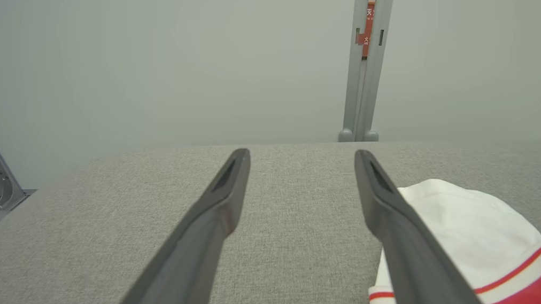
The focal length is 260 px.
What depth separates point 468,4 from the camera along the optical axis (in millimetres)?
522

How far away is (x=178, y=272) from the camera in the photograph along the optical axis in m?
0.063

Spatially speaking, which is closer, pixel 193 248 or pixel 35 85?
pixel 193 248

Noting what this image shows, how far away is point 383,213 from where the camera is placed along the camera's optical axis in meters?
0.075

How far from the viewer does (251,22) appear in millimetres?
584

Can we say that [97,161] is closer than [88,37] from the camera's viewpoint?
Yes

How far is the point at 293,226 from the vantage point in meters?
0.248

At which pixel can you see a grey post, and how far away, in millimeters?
(366, 67), 620 millimeters

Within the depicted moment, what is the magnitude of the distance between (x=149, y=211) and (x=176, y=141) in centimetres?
49.0

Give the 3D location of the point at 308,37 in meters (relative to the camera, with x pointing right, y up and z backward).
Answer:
(0.089, 0.267, -0.593)

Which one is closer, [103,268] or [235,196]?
[235,196]

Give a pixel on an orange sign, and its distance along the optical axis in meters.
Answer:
[368, 27], 0.575 meters

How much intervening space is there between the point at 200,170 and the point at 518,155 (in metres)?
0.449

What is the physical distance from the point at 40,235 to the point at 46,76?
1.866 feet

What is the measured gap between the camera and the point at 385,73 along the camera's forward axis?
616 mm

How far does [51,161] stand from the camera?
0.795 m

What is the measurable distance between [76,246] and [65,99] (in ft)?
1.962

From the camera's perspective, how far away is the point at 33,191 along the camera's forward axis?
33.28 inches

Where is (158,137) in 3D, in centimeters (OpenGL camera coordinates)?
(-30.4, 4.2, -74.4)
